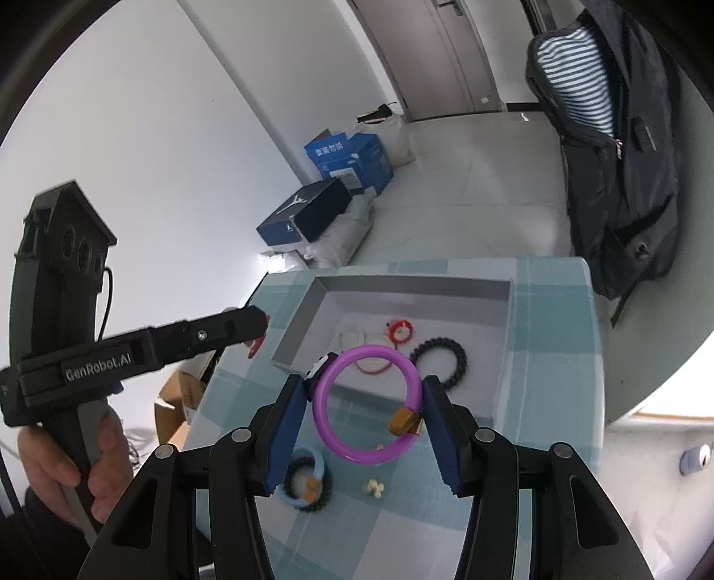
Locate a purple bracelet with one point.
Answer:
(326,430)

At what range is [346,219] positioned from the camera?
41.86 inches

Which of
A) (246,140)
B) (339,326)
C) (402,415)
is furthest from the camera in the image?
(246,140)

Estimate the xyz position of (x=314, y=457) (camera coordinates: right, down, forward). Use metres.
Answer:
(-0.044, 0.129, 0.213)

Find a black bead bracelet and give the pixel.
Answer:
(440, 355)

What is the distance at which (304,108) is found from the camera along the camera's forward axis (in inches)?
46.65

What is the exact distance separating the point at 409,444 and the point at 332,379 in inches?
1.78

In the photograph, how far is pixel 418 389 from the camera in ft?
0.38

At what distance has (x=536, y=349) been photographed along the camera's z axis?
193mm

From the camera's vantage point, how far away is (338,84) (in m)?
1.34

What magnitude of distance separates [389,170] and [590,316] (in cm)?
140.2

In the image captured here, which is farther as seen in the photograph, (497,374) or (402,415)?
(497,374)

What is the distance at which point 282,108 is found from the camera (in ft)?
3.53

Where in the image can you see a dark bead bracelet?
(308, 484)

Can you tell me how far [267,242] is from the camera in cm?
110.9

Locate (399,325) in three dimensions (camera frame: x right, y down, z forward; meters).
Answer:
(0.031, 0.015, 0.245)

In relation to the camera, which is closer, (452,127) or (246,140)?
(246,140)

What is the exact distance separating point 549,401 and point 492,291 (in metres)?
0.10

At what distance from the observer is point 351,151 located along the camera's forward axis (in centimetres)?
113.9

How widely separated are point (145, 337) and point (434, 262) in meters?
0.28
